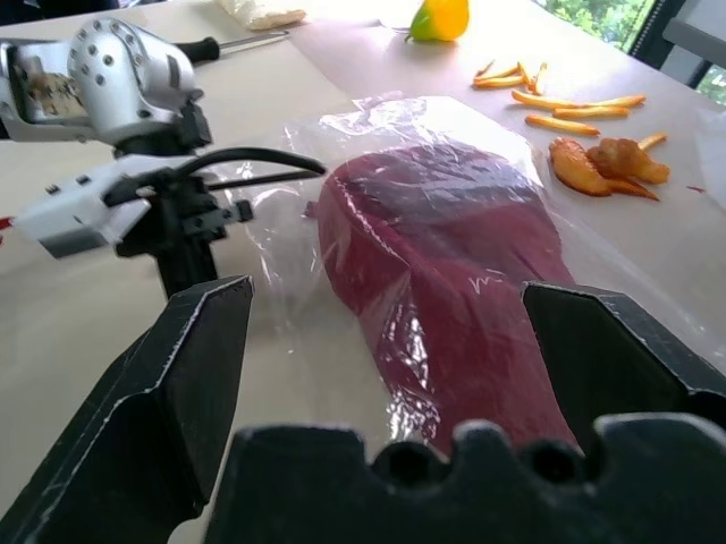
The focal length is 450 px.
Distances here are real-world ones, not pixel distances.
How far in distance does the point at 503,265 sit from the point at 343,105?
0.257 meters

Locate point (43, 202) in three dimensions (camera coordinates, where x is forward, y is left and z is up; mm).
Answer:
(208, 149, 33)

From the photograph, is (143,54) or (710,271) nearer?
(143,54)

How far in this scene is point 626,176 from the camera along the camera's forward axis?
398mm

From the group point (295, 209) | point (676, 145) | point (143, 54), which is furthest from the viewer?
point (676, 145)

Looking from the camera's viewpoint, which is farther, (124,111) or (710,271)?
(710,271)

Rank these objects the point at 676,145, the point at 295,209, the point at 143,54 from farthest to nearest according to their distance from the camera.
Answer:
the point at 676,145 > the point at 295,209 > the point at 143,54

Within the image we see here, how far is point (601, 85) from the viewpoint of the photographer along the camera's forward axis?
516 mm

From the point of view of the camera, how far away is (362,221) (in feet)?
0.850

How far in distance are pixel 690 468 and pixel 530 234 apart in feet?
0.750

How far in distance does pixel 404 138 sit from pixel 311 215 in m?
0.112

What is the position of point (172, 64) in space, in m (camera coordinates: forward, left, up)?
(0.245, 0.103, 0.115)

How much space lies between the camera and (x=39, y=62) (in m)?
0.234

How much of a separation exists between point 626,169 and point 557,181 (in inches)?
2.37

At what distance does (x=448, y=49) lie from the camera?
0.545 metres

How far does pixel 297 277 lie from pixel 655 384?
0.245 metres

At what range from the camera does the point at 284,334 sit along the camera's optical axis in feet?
0.871

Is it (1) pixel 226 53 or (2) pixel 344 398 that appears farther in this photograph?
(1) pixel 226 53

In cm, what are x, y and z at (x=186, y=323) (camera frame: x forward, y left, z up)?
(6.8, 2.6, -0.8)

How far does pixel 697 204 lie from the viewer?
1.276 feet

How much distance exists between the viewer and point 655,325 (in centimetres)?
6.8

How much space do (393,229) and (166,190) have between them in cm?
12.3

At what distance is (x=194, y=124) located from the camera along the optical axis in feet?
0.846
